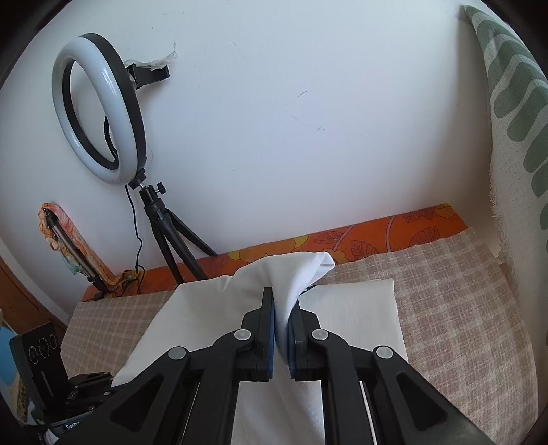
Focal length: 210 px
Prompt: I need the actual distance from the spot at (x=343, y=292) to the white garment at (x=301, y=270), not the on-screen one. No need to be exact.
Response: 118mm

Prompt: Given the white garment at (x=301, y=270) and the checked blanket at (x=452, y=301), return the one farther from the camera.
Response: the checked blanket

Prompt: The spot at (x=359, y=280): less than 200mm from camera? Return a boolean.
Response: false

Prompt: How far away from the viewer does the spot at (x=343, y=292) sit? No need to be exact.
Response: 206mm

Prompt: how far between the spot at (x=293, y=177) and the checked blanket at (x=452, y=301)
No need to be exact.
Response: 293mm

